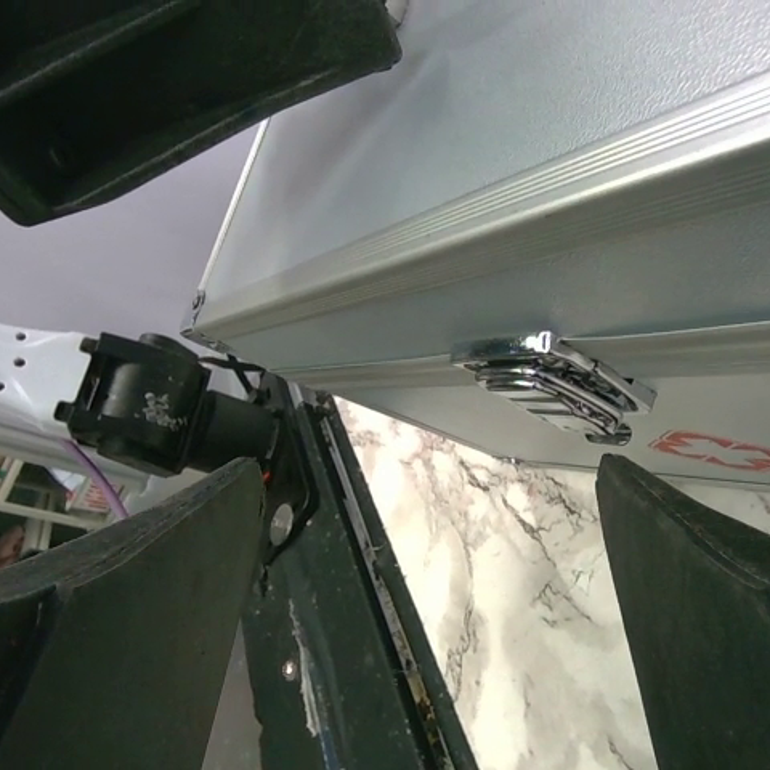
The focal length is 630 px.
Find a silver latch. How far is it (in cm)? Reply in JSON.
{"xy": [562, 382], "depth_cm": 12.3}
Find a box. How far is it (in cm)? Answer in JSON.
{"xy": [706, 193], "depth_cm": 6.7}
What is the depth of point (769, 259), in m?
0.075
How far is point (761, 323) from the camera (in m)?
0.089
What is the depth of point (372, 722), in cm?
31.3
